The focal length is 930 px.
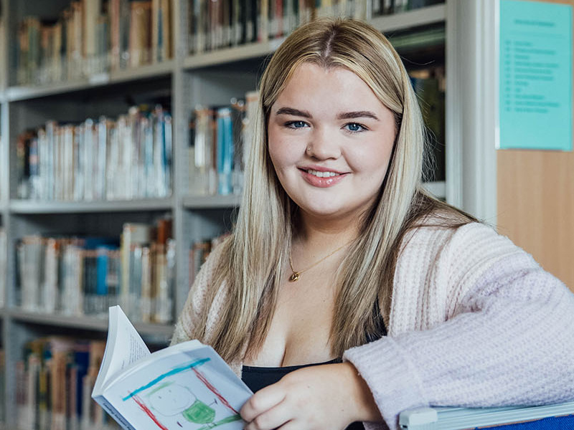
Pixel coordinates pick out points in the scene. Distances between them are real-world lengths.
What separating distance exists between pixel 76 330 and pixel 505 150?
2.06 meters

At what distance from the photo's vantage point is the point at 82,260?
9.62ft

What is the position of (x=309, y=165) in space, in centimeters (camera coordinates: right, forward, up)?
(3, 131, 7)

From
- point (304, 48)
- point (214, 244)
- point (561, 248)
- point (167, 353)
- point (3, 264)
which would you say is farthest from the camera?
point (3, 264)

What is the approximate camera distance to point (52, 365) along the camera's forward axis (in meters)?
3.03

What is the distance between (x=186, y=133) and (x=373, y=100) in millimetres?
1356

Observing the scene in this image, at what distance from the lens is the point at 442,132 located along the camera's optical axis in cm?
183

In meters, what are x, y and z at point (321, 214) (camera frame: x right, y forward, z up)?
(0.05, 1.35, 0.00)

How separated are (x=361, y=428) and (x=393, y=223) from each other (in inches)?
11.3

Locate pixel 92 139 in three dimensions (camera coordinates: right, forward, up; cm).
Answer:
(-61, 290, 24)

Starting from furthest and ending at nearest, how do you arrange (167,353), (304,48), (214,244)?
(214,244) → (304,48) → (167,353)

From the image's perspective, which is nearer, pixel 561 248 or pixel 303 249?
pixel 303 249

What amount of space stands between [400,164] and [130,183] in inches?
62.4

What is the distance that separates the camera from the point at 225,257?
5.09 ft

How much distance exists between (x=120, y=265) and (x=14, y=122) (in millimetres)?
728

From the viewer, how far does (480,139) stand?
1.71 m

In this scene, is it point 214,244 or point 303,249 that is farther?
point 214,244

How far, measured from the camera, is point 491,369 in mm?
958

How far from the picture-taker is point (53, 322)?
2.96 metres

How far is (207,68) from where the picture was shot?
8.39 ft

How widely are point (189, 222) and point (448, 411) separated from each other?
172cm

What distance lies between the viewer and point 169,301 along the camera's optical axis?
8.60 ft

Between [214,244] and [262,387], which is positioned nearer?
[262,387]
